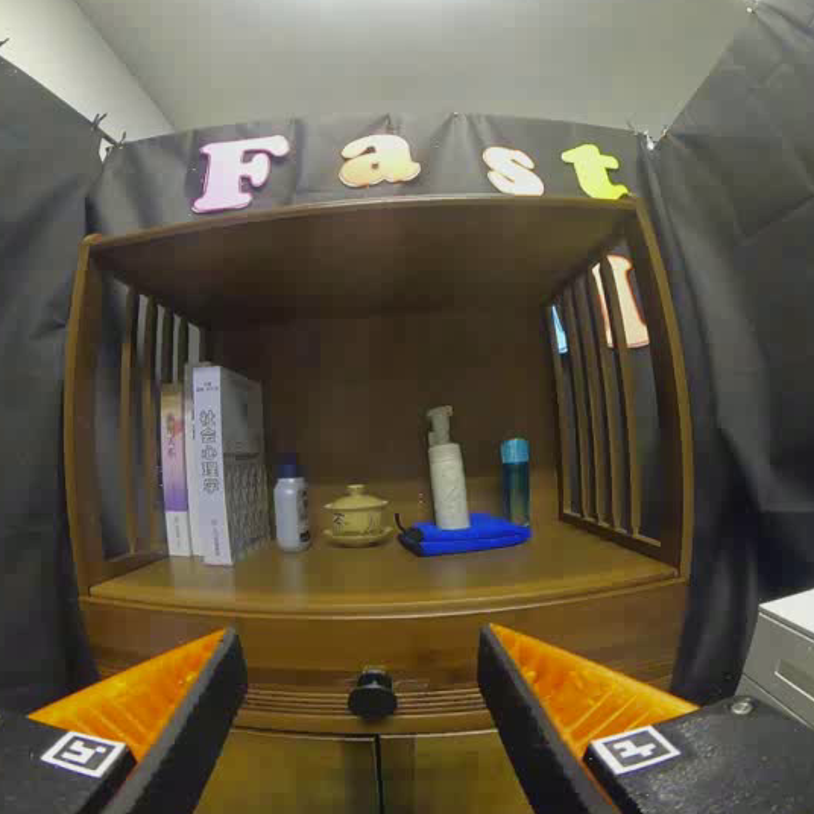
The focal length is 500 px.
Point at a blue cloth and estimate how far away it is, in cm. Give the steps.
Pixel: (489, 530)
Edge pixels: (401, 540), (523, 525)
Apparent span = √((523 − 401)² + (540 − 525)²) = 123 px
Physical span ≈ 14.5 cm
Depth = focal length × physical span ÷ apparent span = 500 × 14.5 ÷ 123 = 58.9 cm
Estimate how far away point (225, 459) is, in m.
0.532
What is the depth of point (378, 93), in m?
2.107
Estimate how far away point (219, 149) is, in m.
1.342
